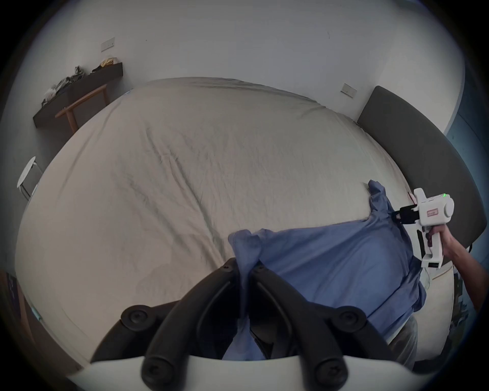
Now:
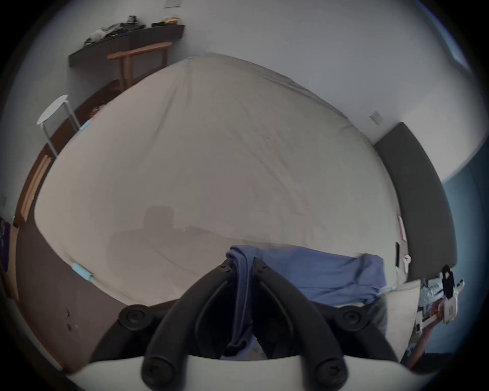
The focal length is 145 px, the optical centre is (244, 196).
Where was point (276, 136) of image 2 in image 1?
[189, 144]
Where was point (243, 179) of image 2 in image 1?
[119, 226]
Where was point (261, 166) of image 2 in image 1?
[149, 198]
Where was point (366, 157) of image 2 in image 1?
[350, 135]
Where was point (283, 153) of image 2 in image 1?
[193, 166]
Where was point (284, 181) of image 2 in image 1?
[184, 213]
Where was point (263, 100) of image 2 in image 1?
[185, 108]
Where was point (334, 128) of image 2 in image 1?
[297, 112]
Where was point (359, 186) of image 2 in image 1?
[350, 173]
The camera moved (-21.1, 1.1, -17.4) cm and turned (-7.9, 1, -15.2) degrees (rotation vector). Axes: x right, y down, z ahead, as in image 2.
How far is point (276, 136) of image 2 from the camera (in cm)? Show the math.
Same point in image 1: (189, 144)
Lens distortion: too large to triangulate
Estimated depth ≈ 47.3 cm
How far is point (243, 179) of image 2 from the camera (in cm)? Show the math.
Same point in image 1: (119, 226)
Lens distortion: too large to triangulate
Estimated depth ≈ 34.9 cm
